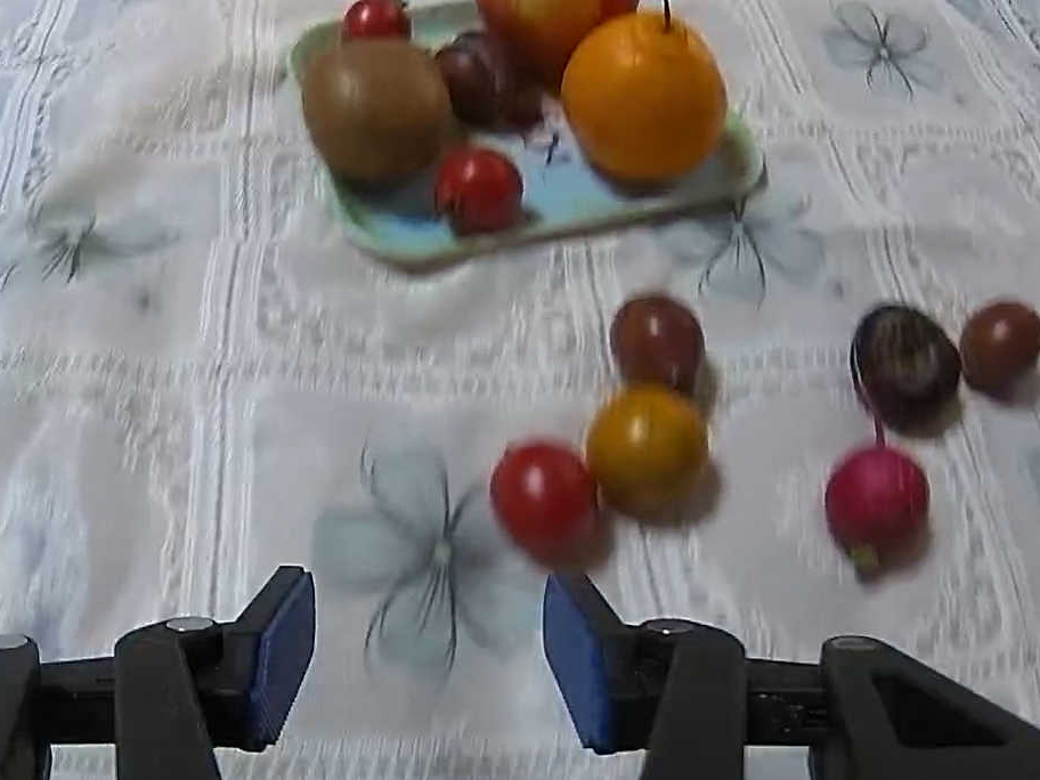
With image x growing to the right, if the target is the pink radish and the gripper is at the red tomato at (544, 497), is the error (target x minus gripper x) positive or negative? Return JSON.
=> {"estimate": "positive"}
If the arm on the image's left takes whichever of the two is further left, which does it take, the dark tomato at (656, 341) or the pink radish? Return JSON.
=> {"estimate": "the dark tomato"}
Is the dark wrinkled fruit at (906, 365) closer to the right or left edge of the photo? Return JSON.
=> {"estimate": "right"}
